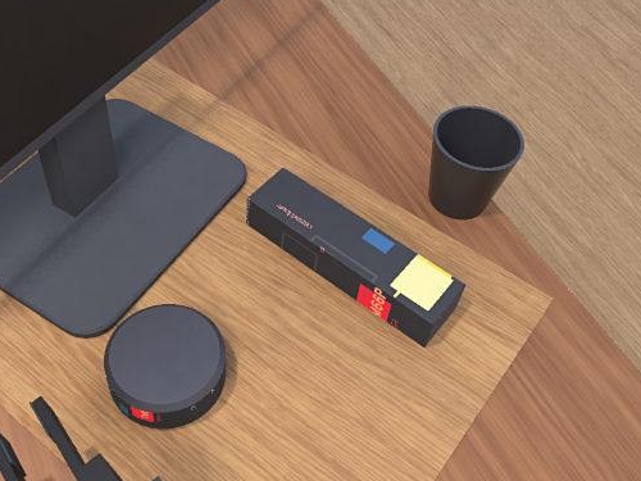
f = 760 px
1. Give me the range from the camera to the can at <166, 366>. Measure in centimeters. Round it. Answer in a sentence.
I'd say 53 centimetres.
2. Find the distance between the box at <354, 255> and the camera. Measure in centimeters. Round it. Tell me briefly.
Looks like 60 centimetres.
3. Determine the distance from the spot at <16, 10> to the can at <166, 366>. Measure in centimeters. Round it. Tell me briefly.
approx 25 centimetres
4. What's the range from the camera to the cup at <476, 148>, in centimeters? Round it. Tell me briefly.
Estimated at 68 centimetres.
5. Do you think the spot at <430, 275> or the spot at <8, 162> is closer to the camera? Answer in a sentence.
That's the spot at <8, 162>.
